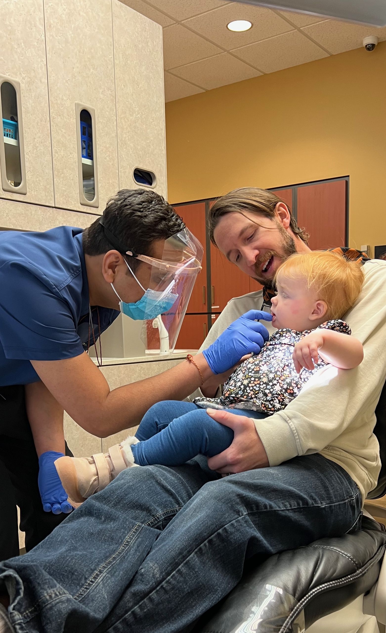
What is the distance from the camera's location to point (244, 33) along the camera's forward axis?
13.4 ft

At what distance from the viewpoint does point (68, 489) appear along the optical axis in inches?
41.6

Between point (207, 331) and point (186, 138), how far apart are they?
6.91 feet

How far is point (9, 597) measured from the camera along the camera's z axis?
2.23 feet

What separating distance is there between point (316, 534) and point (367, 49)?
4349 millimetres

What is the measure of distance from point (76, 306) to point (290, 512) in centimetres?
79

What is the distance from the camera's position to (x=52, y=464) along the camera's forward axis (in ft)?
4.75

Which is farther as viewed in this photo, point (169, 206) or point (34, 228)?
point (34, 228)

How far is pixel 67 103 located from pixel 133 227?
4.71ft

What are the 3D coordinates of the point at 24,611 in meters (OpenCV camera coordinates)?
(-0.22, 0.39, 0.65)

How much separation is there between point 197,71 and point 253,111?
0.66m

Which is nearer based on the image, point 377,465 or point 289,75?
point 377,465

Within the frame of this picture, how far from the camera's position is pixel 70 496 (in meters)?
1.08

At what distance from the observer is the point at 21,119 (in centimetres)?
228

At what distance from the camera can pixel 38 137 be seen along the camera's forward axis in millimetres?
2352

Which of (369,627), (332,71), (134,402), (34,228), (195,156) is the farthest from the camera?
(195,156)

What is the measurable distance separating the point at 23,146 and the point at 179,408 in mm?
1650

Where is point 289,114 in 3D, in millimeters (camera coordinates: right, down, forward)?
(913, -1909, 4707)

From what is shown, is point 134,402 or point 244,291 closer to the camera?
point 134,402

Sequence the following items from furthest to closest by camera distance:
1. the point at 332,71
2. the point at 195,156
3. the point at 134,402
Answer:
the point at 195,156 → the point at 332,71 → the point at 134,402

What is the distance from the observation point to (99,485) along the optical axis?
1.08 metres

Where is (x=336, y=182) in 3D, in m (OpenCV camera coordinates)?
(1.28, -1.20, 4.47)

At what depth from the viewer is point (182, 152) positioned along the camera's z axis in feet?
17.7
